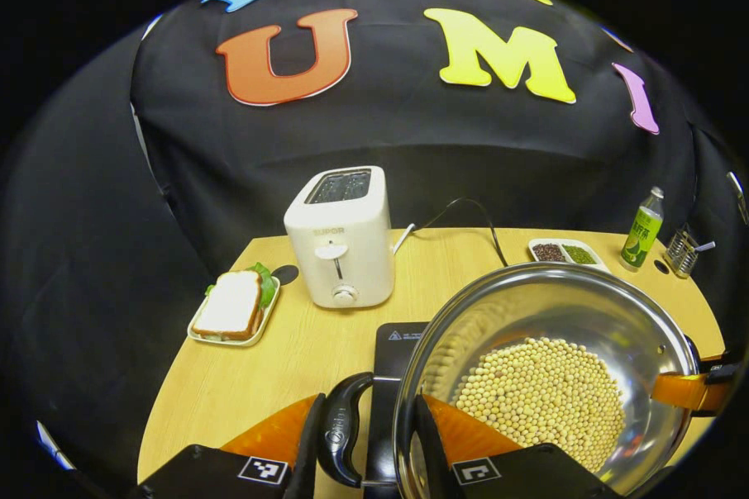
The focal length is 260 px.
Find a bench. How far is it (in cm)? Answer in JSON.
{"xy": [231, 381], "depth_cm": 27.5}
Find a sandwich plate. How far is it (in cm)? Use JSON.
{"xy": [267, 311], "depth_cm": 34.8}
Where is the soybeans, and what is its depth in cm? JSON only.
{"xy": [541, 396], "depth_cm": 16.8}
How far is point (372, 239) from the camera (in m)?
0.287
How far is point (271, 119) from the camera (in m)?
0.397
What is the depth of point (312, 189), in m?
0.334
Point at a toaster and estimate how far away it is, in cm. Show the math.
Location: (341, 235)
Endpoints: (292, 244), (389, 234)
Size in pixels = sqrt((389 - 292)**2 + (244 - 234)**2) = 98 px
Physical size ~ 11.2 cm
Depth = focal length * physical size / size in pixels = 260 * 11.2 / 98 = 29.7 cm
